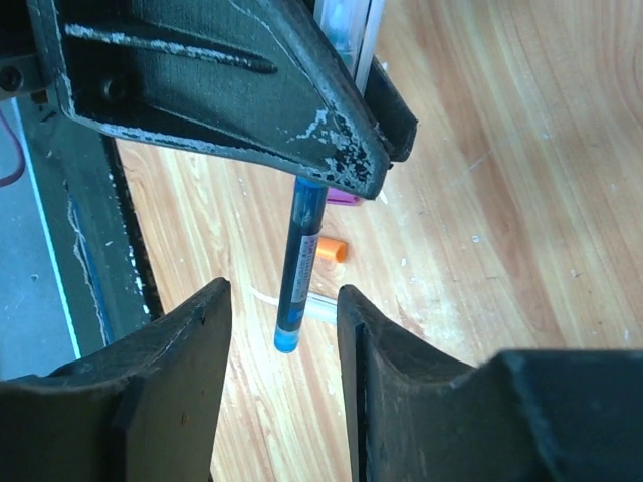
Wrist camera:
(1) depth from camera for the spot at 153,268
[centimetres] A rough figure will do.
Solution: Close to 35 cm.
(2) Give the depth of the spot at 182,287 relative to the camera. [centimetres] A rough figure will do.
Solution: That's 33 cm.
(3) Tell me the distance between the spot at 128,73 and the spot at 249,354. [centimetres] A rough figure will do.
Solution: roughly 23 cm
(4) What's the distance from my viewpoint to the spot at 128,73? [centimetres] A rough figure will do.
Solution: The spot at 128,73 sits about 11 cm away.
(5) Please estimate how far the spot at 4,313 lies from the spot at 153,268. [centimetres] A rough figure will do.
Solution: Best guess: 29 cm.
